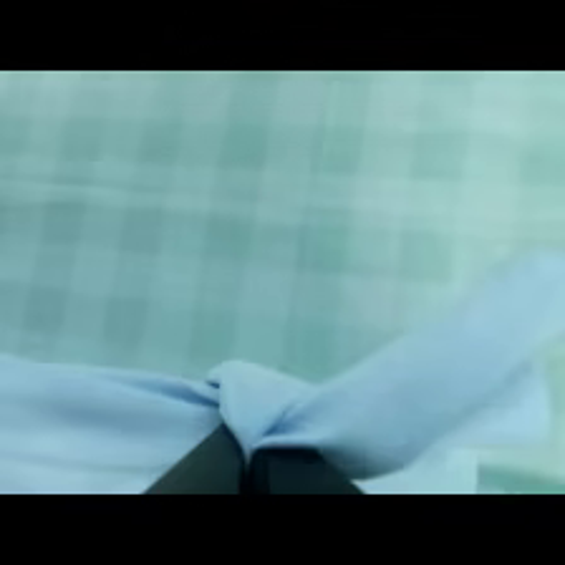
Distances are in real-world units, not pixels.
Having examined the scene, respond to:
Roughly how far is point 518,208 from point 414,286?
0.318ft

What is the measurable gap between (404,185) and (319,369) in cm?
16.4

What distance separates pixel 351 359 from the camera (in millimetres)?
443

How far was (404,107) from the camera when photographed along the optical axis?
0.476 metres

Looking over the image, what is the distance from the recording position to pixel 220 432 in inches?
6.78

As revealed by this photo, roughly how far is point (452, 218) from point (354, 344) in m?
0.125

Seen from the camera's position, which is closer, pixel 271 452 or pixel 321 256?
pixel 271 452

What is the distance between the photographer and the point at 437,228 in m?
0.451

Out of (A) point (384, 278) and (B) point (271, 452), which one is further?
(A) point (384, 278)

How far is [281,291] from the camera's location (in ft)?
1.534

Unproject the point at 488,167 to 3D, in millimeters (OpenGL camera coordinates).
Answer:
(190, 115, -453)

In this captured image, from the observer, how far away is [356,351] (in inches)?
17.47

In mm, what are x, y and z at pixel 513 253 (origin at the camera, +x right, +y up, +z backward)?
(201, 45, -434)

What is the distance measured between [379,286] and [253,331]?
10.5 cm

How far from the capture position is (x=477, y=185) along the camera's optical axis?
1.482 feet

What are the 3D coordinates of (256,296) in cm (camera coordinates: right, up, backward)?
(0.9, 1.4, -47.1)

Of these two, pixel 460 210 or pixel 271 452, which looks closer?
pixel 271 452

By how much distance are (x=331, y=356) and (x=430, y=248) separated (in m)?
0.114

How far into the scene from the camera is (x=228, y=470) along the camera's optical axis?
0.144m

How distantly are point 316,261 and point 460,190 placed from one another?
0.124m

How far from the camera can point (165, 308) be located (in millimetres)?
480
